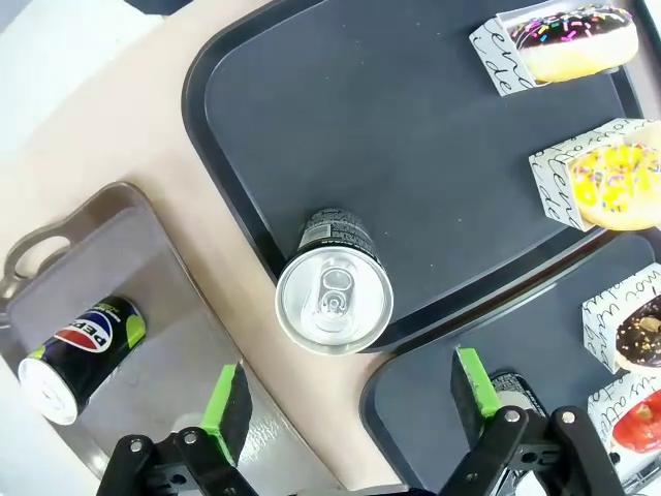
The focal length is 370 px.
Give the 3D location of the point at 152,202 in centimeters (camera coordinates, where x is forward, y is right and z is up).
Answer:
(26.8, -13.8, 4.0)

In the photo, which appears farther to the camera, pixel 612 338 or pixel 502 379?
pixel 502 379

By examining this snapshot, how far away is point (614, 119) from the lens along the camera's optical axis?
0.785 ft

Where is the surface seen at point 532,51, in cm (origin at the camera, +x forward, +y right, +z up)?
(17.5, 11.9, 11.9)

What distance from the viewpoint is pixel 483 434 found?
85 millimetres

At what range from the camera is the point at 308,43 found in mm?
234

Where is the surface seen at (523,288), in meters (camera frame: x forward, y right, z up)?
(0.285, 0.162, -0.030)

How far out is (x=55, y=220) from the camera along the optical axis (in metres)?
0.272

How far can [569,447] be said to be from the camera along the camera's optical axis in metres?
0.073

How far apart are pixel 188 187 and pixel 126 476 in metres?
0.219

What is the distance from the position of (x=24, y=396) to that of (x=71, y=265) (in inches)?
9.40

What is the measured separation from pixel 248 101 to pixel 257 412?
0.860ft

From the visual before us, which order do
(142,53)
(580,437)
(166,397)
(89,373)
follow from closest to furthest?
(580,437) → (89,373) → (142,53) → (166,397)

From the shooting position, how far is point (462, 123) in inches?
9.76

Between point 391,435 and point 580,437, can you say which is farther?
point 391,435

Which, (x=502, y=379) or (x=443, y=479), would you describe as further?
(x=443, y=479)

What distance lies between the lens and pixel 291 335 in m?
0.165

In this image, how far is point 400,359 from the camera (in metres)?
0.301

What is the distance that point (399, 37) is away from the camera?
0.759ft

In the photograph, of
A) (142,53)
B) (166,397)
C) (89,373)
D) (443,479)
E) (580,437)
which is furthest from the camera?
(443,479)

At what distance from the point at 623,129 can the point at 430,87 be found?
15.8cm

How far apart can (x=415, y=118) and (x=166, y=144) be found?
0.602ft

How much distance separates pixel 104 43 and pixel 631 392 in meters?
0.605
